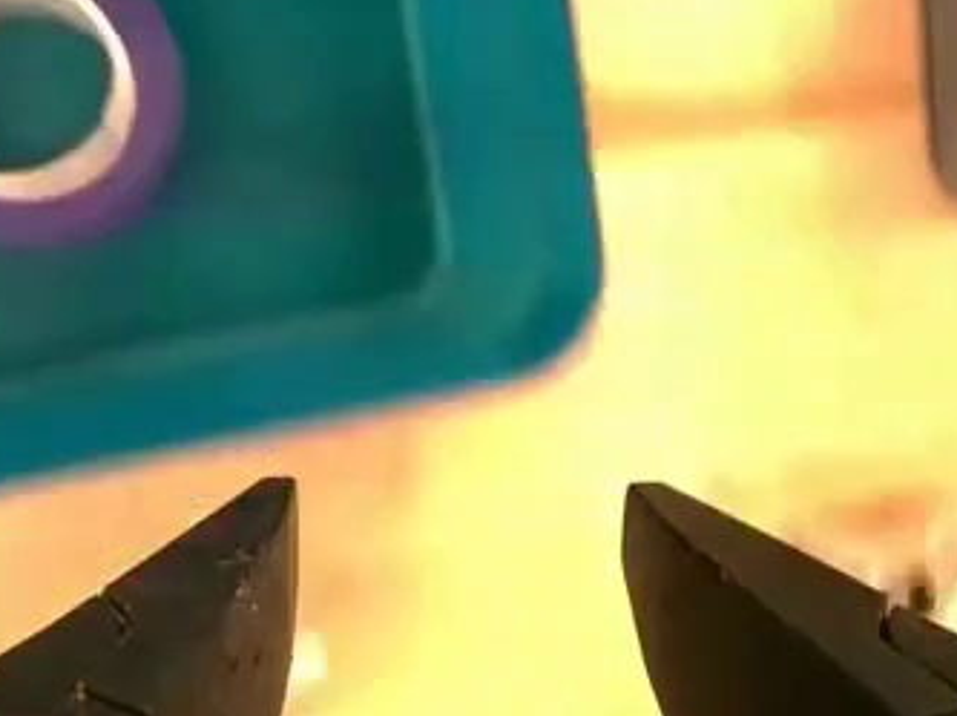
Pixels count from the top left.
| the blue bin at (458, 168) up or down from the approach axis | Up. |
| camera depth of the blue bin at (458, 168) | 21.4 cm. |
